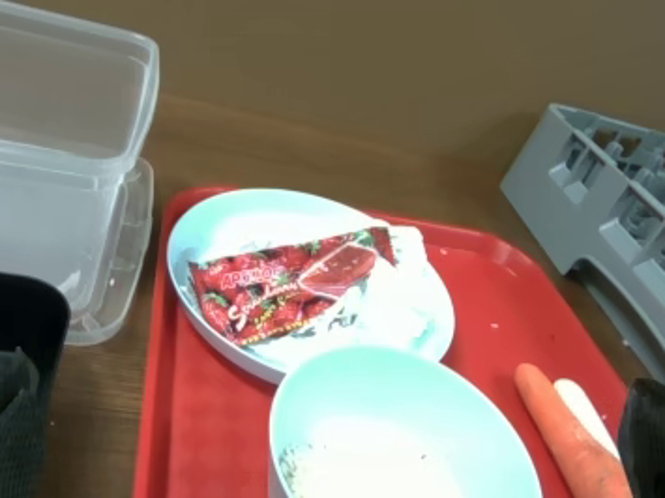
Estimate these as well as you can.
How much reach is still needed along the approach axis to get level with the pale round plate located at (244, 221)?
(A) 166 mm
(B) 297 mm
B
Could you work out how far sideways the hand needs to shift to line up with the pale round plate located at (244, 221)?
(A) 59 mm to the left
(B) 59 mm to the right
A
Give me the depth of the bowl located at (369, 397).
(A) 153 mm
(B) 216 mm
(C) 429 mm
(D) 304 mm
D
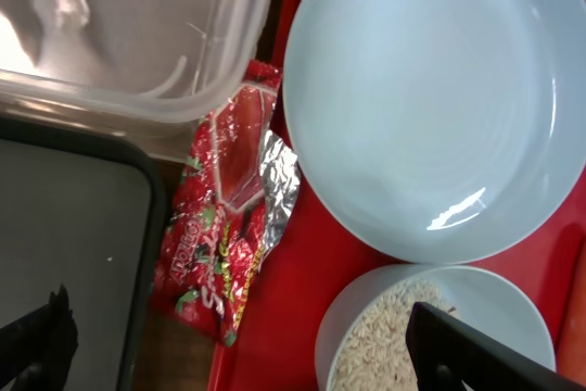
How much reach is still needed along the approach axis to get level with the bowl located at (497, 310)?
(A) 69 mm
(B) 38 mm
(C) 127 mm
A
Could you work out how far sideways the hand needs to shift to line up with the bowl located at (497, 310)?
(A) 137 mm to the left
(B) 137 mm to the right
B
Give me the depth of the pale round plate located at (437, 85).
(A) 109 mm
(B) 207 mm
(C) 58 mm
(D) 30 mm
B
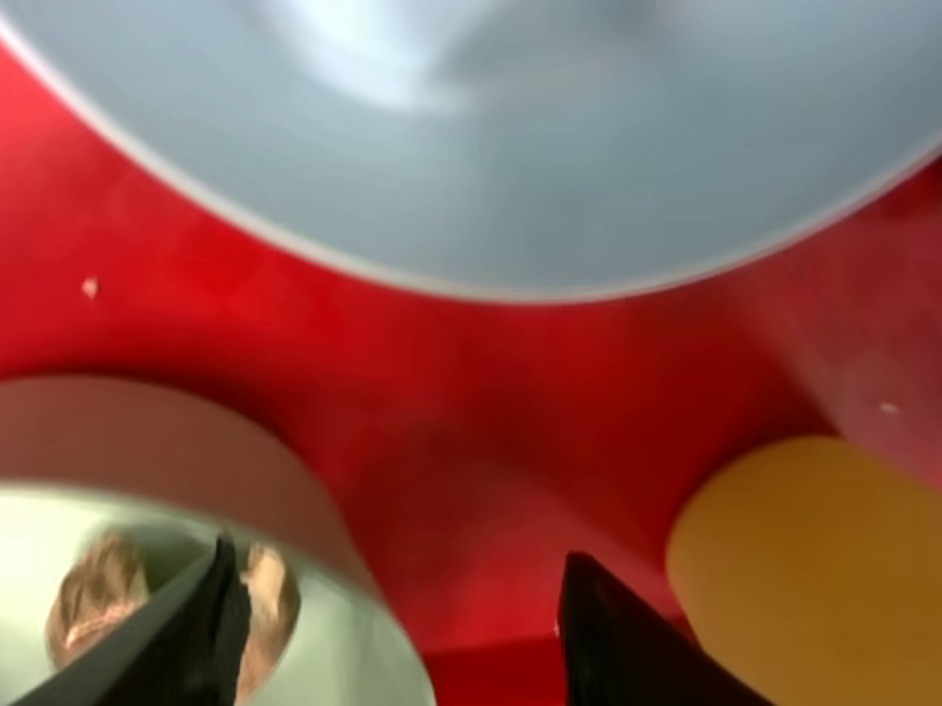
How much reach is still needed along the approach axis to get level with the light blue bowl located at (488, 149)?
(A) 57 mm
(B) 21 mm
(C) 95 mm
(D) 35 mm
D
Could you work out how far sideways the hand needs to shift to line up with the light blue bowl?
14 mm to the right
